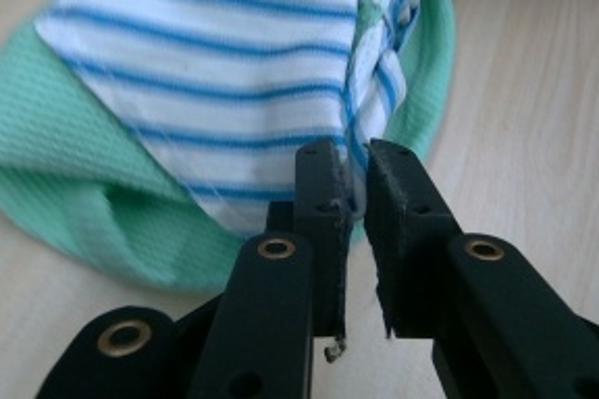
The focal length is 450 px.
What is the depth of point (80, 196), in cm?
12.9
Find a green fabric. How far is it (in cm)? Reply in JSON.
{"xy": [28, 138], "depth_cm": 12.1}
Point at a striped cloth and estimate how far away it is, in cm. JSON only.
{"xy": [227, 25], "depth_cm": 12.5}
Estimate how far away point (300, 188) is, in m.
0.085
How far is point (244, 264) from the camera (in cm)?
6.7
